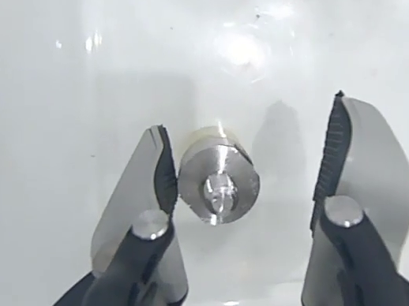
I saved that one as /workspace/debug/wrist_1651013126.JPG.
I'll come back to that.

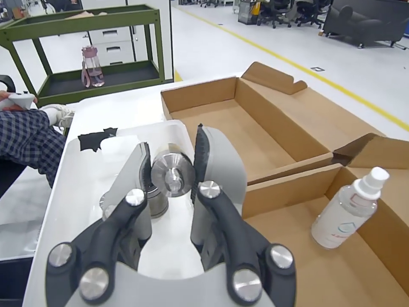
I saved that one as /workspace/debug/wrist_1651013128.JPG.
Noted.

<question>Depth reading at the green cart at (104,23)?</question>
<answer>~844 mm.</answer>
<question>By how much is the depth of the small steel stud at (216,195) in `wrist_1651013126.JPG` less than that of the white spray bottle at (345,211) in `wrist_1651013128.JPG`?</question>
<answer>100 mm.</answer>
